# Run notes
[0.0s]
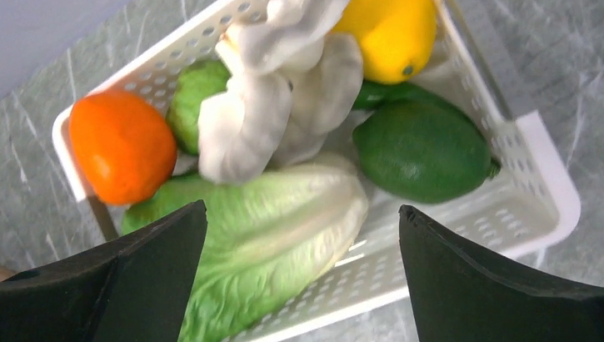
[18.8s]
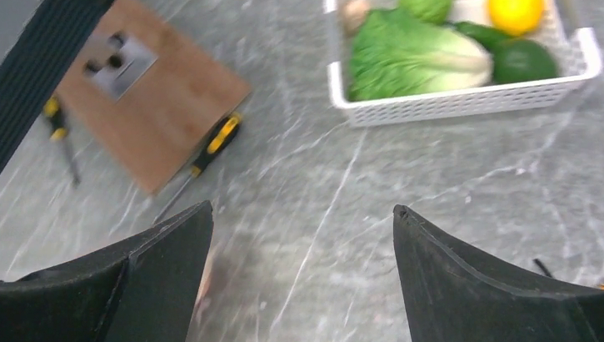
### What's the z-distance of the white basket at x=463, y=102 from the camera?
I'd say 42.8 centimetres.

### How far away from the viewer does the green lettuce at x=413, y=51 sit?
Estimated at 41.9 centimetres.

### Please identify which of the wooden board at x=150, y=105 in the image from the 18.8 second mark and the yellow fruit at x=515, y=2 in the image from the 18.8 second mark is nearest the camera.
The closer one is the yellow fruit.

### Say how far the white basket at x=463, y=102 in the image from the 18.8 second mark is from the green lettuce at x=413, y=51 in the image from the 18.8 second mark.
Roughly 8.7 centimetres.

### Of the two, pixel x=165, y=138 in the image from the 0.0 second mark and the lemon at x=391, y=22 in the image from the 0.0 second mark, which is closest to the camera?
The closer one is the lemon at x=391, y=22 in the image from the 0.0 second mark.

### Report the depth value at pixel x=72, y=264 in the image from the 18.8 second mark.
8.8 centimetres, roughly.

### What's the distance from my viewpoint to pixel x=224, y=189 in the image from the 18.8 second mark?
52.3 centimetres, roughly.

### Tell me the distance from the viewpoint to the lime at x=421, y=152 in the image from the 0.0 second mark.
Approximately 21.8 centimetres.

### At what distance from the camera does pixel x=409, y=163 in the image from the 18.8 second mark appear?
Its depth is about 47.6 centimetres.

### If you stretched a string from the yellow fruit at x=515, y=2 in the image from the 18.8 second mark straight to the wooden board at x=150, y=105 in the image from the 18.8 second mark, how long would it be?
approx 54.5 centimetres

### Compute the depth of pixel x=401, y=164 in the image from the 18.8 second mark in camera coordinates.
It's about 47.7 centimetres away.

